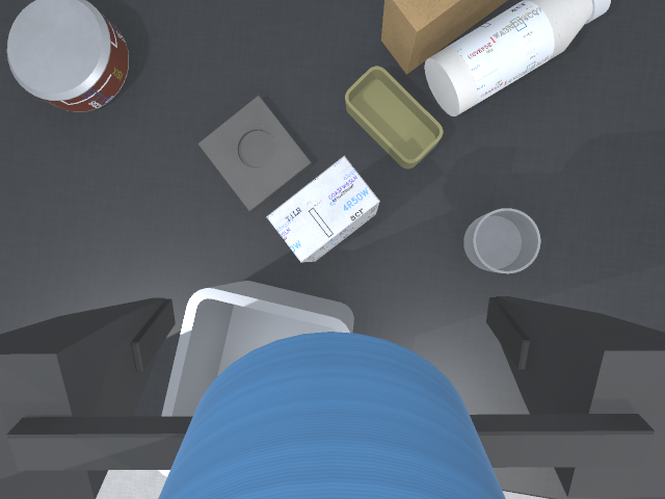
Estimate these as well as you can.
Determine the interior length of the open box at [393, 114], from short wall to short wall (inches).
2.8
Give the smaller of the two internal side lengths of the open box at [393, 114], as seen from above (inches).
1.3
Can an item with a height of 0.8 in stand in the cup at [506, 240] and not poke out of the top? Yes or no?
yes
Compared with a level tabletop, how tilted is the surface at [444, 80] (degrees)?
89
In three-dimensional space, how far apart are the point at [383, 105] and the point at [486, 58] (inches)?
3.3
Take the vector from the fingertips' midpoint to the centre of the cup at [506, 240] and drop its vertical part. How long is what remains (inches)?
4.7
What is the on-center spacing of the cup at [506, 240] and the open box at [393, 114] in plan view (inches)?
4.9
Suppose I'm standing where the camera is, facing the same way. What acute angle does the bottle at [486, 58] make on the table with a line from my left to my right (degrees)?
31
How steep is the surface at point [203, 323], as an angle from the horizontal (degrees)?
90
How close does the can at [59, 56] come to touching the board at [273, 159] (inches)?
3.3
